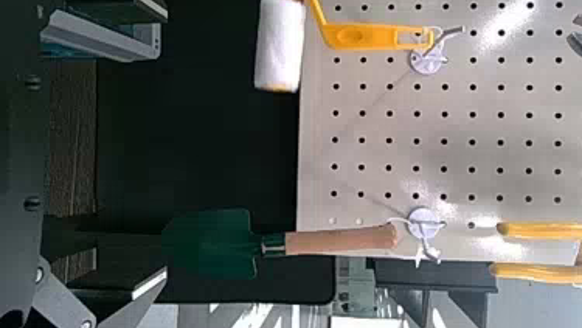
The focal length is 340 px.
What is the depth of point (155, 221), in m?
0.394
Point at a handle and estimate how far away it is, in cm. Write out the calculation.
Location: (368, 238)
Endpoints: (285, 244), (396, 235)
Span in pixels = sqrt((396 - 285)^2 + (244 - 235)^2) = 111 px
Actual span ≈ 8.9 cm
Distance from the camera = focal length * actual span / span in pixels = 340 * 8.9 / 111 = 27.3 cm
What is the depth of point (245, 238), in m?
0.272
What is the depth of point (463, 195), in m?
0.349
